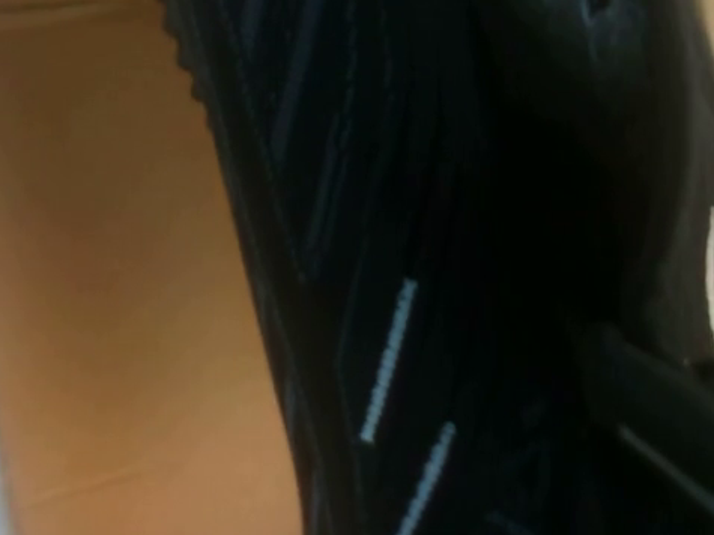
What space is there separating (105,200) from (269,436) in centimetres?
10.6

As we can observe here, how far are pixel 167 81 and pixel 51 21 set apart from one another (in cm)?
4.5

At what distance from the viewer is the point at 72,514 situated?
305mm

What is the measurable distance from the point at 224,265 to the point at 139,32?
9.0 cm

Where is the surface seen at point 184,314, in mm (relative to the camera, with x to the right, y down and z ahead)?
(-63, 17, 327)

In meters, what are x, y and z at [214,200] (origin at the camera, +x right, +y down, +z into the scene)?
(-0.053, -0.025, 0.336)

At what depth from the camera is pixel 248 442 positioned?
1.093ft

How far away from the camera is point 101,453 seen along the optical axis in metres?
0.311

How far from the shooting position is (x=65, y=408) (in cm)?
30.7

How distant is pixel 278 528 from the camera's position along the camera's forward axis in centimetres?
33.5

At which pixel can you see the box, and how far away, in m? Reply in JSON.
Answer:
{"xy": [87, 299], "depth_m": 0.313}

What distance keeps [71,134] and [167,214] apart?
0.142 ft

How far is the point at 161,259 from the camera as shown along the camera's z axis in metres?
0.326

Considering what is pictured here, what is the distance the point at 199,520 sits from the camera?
323mm

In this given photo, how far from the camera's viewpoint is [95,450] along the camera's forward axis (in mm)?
310
